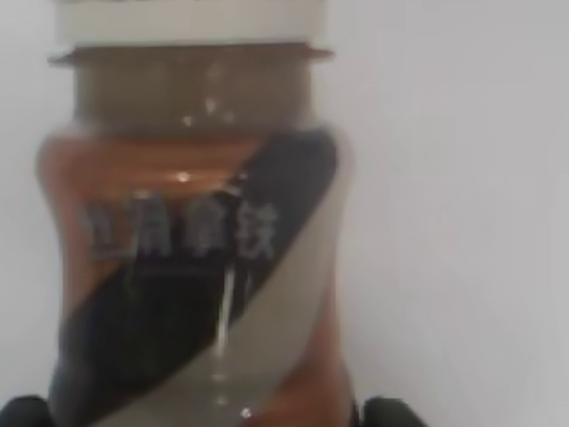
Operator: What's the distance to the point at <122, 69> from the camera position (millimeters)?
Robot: ~93 mm
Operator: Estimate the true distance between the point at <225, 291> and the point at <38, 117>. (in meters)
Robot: ~0.092 m
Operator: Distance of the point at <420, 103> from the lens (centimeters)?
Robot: ~17.9 cm
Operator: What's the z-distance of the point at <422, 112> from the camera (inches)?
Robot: ~7.1 in
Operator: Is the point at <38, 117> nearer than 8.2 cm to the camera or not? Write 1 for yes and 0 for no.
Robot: 0
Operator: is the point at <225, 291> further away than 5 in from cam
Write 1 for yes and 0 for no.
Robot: 0
